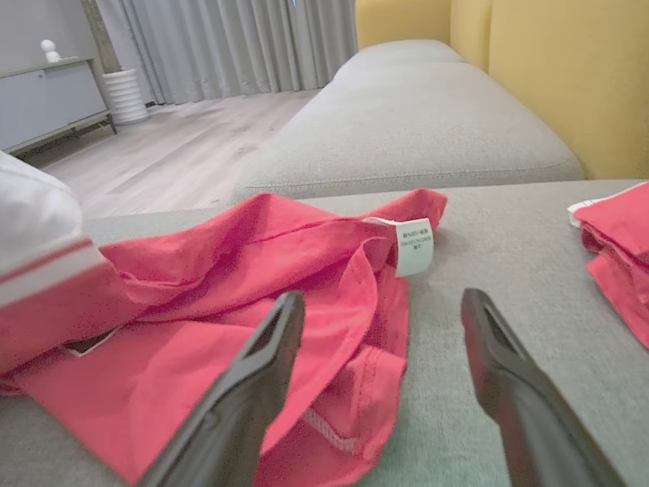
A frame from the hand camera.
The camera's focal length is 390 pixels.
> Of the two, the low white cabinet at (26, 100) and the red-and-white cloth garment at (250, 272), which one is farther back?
The low white cabinet
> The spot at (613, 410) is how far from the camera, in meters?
0.151 meters
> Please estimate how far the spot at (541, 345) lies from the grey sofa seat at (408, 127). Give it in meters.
0.524 meters
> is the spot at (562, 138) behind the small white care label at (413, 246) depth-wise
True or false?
True
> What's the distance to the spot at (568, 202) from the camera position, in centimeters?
32.9 centimeters
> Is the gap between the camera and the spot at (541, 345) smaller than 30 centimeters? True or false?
True
